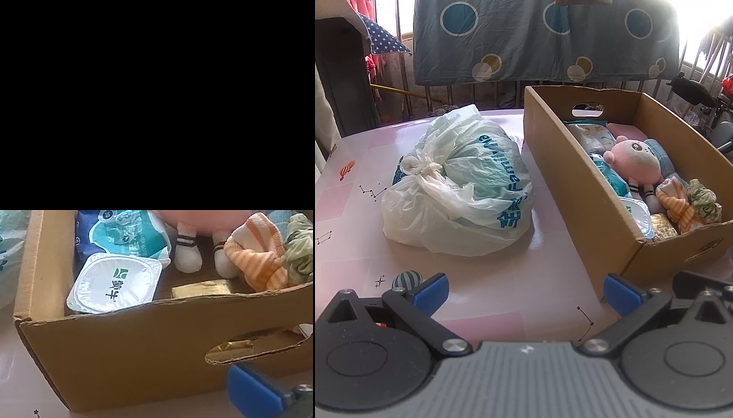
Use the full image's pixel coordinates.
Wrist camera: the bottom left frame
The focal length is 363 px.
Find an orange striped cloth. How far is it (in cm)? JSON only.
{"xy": [255, 252], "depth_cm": 29.3}
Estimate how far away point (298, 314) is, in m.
0.198
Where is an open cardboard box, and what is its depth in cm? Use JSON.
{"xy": [154, 342], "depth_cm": 20.4}
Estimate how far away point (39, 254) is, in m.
0.243
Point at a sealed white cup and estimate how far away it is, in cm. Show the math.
Location: (113, 283)
Opposite edges: (75, 282), (156, 288)
Span in the image = √((156 - 75)² + (288 - 282)²) = 81 px
Real span ≈ 6.1 cm
Distance = focal length · real span / span in the image = 363 · 6.1 / 81 = 27.3 cm
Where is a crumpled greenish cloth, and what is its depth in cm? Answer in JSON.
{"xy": [306, 252], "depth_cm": 25.6}
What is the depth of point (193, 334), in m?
0.201
